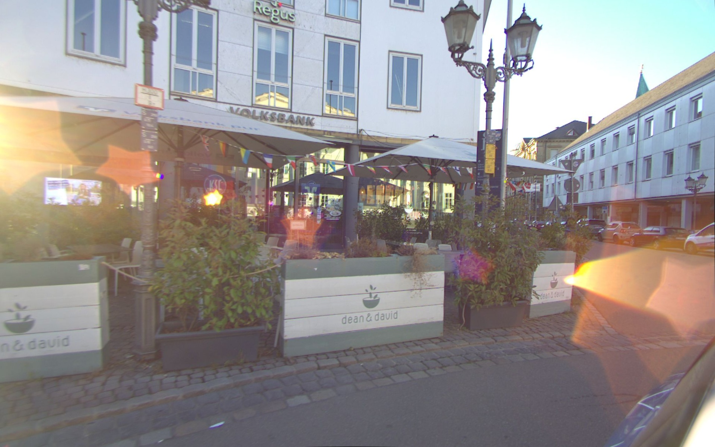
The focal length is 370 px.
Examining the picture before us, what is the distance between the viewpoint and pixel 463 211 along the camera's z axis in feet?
16.1

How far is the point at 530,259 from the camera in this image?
476 cm

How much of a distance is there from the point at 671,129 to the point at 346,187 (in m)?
32.7

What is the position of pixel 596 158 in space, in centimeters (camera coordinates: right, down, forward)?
(3015, -730, 4581)

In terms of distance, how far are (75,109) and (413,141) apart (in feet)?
18.2

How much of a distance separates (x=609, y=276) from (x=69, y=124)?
1261cm

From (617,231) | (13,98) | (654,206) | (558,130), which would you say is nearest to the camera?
(13,98)

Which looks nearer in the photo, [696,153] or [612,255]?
[612,255]

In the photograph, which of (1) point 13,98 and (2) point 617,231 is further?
(2) point 617,231

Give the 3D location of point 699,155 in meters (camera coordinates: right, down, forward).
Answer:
(26.43, -4.65, 28.20)

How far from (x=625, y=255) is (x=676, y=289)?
880 centimetres

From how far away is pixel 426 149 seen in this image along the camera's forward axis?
7.14 metres

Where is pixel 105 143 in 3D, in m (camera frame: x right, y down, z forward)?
(-5.19, -1.52, 7.75)

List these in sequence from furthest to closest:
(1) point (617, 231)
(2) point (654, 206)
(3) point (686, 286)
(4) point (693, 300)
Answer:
(2) point (654, 206) → (1) point (617, 231) → (3) point (686, 286) → (4) point (693, 300)

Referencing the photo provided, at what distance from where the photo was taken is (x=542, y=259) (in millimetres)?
5490

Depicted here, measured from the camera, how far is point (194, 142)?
22.5ft

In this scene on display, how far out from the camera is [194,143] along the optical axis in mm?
8102

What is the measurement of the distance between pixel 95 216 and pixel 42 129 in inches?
85.6

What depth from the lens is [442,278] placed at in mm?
7577

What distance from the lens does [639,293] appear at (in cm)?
769

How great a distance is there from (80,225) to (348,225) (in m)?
7.89

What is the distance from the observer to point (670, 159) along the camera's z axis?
31222 mm
